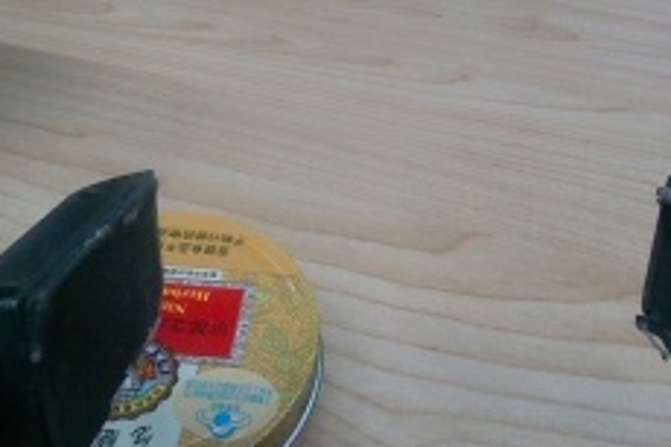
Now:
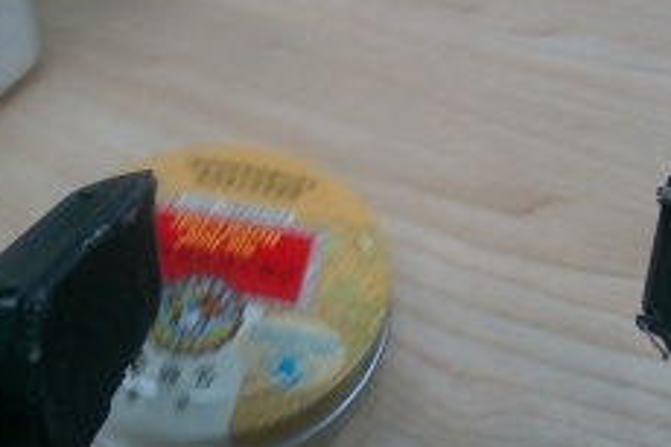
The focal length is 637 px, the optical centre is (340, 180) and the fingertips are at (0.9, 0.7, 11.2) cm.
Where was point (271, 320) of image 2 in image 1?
[205, 375]
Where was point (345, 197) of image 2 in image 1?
[271, 250]
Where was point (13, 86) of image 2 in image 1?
out of view
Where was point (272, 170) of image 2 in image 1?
[199, 232]
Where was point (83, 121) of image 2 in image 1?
[7, 202]
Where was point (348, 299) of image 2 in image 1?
[279, 347]
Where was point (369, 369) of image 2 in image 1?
[304, 413]
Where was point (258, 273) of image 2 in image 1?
[190, 331]
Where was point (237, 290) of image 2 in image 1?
[170, 349]
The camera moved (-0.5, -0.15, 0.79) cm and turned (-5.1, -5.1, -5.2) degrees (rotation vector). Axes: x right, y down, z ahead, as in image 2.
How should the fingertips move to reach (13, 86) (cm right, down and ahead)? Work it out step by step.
Same point in image 1: out of view, so can't triangulate
Depth by eye: about 19.7 cm
Right of the camera = (x - centre x) * depth / focal length = (13 - 340) * 19.7 / 637 = -10.1 cm
Down from the camera = (y - centre y) * depth / focal length = (86 - 180) * 19.7 / 637 = -2.9 cm
From the fingertips = (right, down, depth) - fingertips = (-10.1, -2.9, 19.7) - (0.9, 0.7, 11.2) = (-11.0, -3.6, 8.5) cm
Between the fingers? no
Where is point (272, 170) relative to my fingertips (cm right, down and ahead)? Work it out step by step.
Same point in image 1: (199, 232)
Lens distortion: small, but the point shifts too little to triangulate reliably
Depth by eye: about 14.5 cm
Right of the camera = (x - centre x) * depth / focal length = (272 - 340) * 14.5 / 637 = -1.5 cm
Down from the camera = (y - centre y) * depth / focal length = (170 - 180) * 14.5 / 637 = -0.2 cm
From the fingertips = (right, down, depth) - fingertips = (-1.5, -0.2, 14.5) - (0.9, 0.7, 11.2) = (-2.4, -0.9, 3.3) cm
Between the fingers? no
